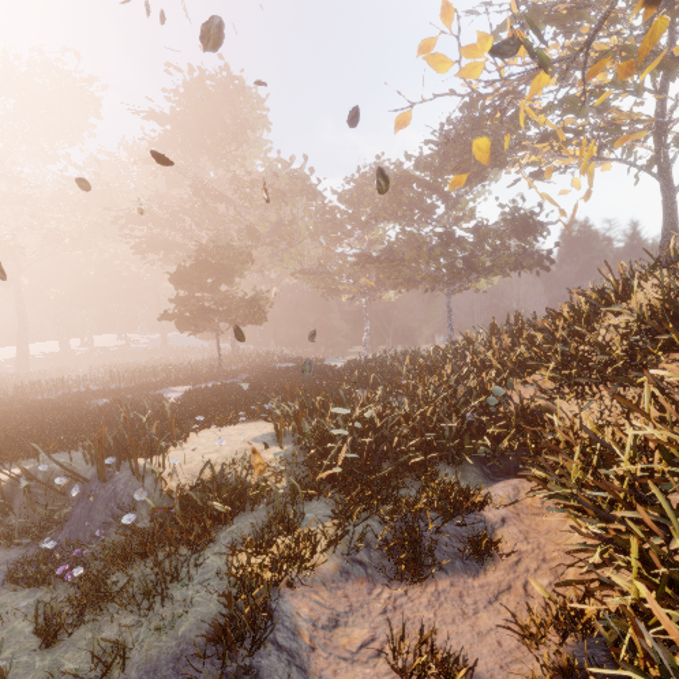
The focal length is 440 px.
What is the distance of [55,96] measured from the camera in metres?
50.6

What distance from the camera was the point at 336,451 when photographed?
10.3m

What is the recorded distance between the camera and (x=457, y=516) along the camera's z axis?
795 centimetres

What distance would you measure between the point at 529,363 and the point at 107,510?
36.2 ft

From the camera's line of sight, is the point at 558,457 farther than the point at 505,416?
No

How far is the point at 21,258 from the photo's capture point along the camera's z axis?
49603 mm

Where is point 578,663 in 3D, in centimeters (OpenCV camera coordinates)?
(253, 345, 451)

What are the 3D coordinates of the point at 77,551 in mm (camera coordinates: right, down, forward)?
(-4669, 3779, 7295)

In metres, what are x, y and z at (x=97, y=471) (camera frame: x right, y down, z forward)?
(-5.46, 2.98, 9.40)

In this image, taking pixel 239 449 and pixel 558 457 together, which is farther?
pixel 239 449

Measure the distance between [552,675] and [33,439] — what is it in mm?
14131

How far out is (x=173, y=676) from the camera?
15.2 feet

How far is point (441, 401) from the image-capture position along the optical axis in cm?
1168

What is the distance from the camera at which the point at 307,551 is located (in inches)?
262

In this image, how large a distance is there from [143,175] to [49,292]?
82.2 feet

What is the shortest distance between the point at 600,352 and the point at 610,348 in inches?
14.6

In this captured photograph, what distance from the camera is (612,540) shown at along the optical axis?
531cm

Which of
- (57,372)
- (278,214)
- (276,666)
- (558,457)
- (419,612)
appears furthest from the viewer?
(57,372)

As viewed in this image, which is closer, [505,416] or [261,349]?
[505,416]

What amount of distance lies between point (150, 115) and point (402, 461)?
39.6m

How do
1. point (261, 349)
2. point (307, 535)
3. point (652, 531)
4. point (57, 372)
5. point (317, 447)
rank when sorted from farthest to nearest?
point (261, 349) > point (57, 372) > point (317, 447) > point (307, 535) > point (652, 531)

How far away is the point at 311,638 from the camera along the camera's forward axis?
208 inches

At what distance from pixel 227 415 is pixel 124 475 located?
181 inches
